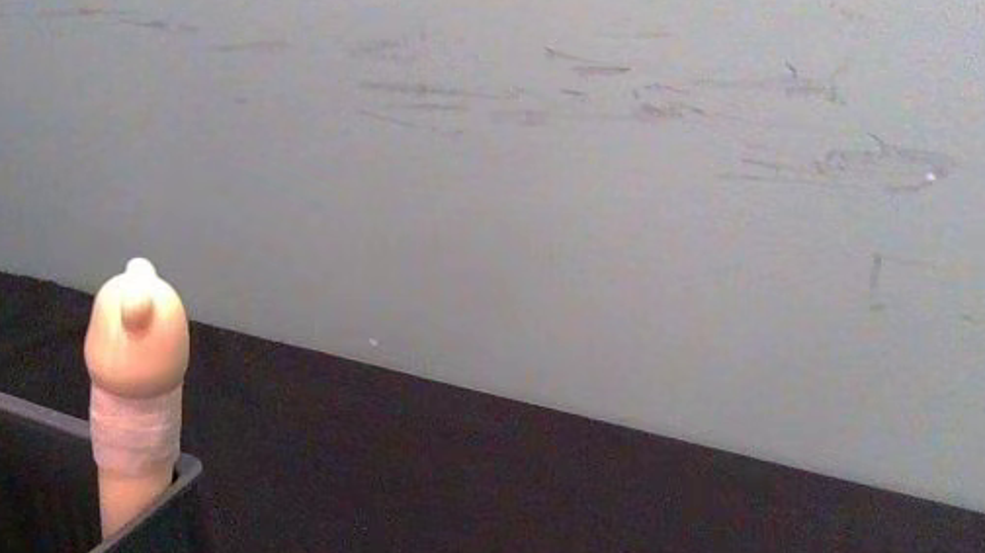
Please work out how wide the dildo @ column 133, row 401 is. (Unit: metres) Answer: Maybe 0.015 m.
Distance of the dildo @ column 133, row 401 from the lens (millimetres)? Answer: Approximately 129 mm.
